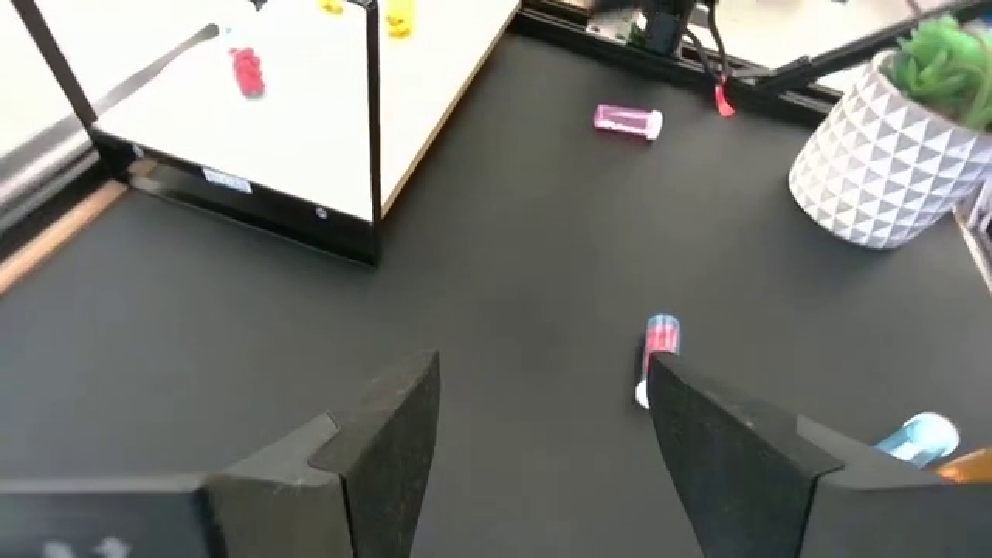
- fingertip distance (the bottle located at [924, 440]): 13.0in
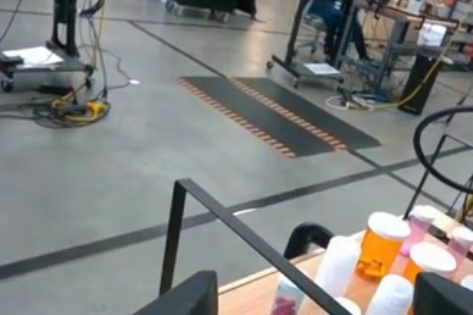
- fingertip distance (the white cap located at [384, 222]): 15.8in
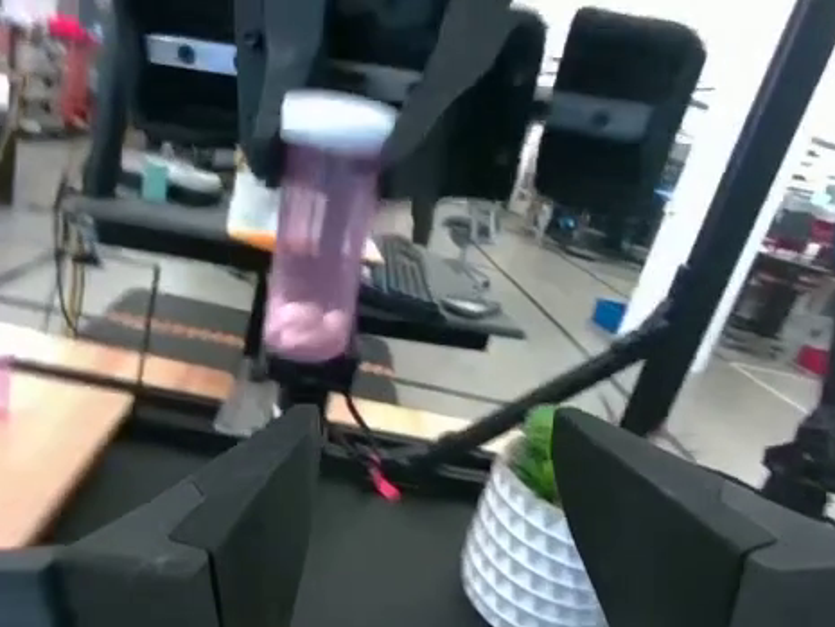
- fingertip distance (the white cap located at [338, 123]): 2.7in
